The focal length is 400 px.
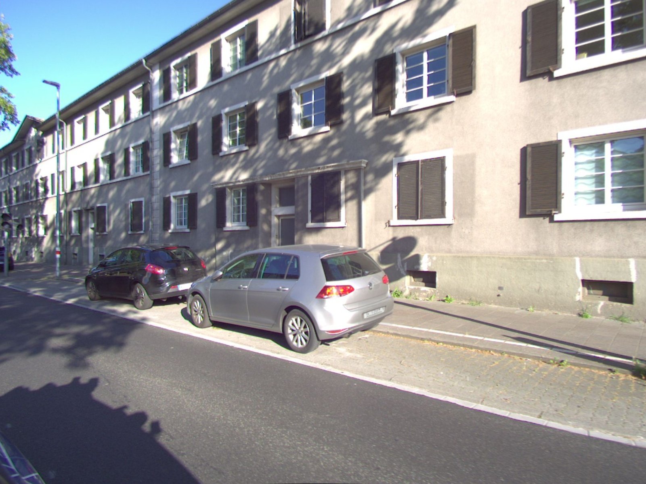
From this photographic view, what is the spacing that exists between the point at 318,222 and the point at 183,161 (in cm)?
853

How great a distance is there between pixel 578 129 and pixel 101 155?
23414 millimetres

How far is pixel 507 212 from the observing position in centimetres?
870

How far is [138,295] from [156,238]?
32.0 ft

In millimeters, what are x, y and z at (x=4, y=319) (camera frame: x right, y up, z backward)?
(-6619, -1570, -8271)

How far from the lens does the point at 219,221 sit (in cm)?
1508

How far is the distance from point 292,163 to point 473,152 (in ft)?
18.9

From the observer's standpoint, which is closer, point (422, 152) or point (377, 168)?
point (422, 152)

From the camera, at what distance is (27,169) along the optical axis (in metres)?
32.5

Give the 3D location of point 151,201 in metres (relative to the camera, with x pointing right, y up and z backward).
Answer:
(-8.07, 1.86, -18.80)

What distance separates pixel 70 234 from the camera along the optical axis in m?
26.1

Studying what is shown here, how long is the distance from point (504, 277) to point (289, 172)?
22.7 feet

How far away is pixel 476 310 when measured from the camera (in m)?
8.31

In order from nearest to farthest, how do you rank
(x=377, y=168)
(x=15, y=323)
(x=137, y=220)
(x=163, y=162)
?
1. (x=15, y=323)
2. (x=377, y=168)
3. (x=163, y=162)
4. (x=137, y=220)

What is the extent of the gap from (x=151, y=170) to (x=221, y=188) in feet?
19.2

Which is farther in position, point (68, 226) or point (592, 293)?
point (68, 226)

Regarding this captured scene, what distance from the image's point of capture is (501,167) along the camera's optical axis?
8.82 metres

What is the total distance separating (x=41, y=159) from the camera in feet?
98.9

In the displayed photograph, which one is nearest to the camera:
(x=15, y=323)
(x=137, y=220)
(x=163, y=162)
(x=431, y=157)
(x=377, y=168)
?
(x=15, y=323)

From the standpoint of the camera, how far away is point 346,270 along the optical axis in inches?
218

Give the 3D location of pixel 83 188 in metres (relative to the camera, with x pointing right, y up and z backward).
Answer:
(-14.73, 3.23, -24.54)

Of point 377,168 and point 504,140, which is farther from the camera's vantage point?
point 377,168

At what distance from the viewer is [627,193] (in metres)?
7.62
